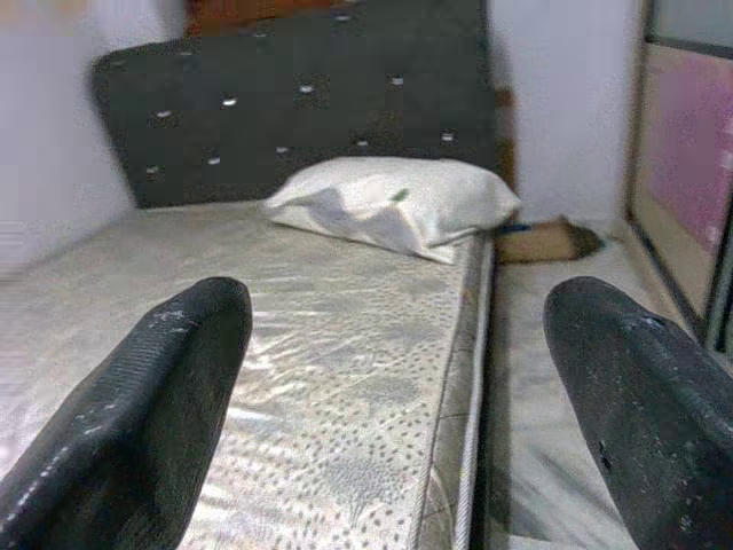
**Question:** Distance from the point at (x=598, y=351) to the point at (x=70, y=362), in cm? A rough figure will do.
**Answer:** 101 centimeters

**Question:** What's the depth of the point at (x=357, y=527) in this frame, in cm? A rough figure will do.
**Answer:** 49 centimeters

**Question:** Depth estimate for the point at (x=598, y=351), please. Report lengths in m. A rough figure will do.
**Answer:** 0.08 meters

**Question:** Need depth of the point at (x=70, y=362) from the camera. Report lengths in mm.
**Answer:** 876 millimeters

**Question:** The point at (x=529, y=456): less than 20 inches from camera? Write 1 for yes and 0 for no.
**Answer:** 0

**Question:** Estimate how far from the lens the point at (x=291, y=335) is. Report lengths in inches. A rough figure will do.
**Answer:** 33 inches

